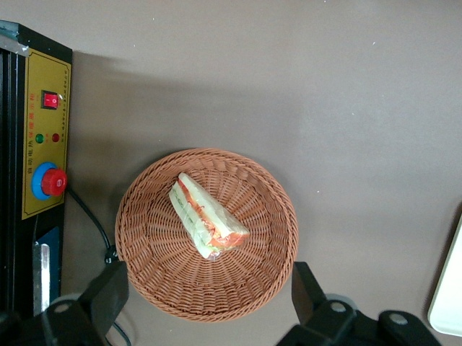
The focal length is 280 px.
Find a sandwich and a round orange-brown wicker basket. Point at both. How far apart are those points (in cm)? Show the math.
Sandwich: pixel (206, 216), depth ~ 38.7 cm
Round orange-brown wicker basket: pixel (159, 281), depth ~ 48.4 cm
Difference across the image ~ 15.5 cm
Depth difference = 48.4 - 38.7 = 9.7 cm
Straight-line distance = sqrt(difference across the image**2 + depth difference**2) = sqrt(15.5**2 + 9.7**2) = 18.3 cm
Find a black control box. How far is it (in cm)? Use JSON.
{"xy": [43, 144], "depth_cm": 40.1}
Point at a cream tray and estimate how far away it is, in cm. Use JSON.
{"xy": [449, 303], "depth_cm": 51.2}
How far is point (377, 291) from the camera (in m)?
0.51
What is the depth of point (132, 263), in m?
0.46
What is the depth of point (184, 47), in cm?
44.8
